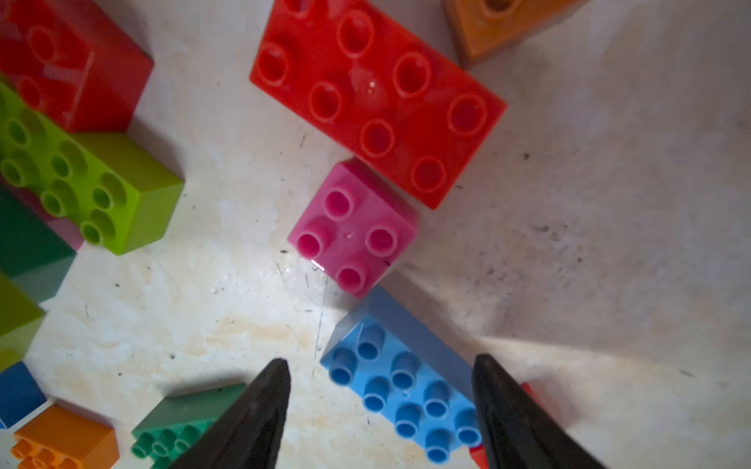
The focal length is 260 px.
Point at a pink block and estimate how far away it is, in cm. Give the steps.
Location: (353, 227)
Endpoints: (315, 194), (393, 262)
Apparent span = √((393 - 315)² + (262 - 194)²) = 103 px
Real span ≈ 3.2 cm
Distance = focal length × real span / apparent span = 260 × 3.2 / 103 = 8.1 cm
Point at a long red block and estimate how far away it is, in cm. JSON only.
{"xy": [378, 93], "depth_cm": 6.9}
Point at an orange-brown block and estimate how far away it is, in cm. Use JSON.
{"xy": [500, 24], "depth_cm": 6.2}
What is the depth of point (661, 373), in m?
0.102
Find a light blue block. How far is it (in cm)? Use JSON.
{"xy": [402, 389], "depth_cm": 9.4}
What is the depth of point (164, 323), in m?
0.139
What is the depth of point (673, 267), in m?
0.090
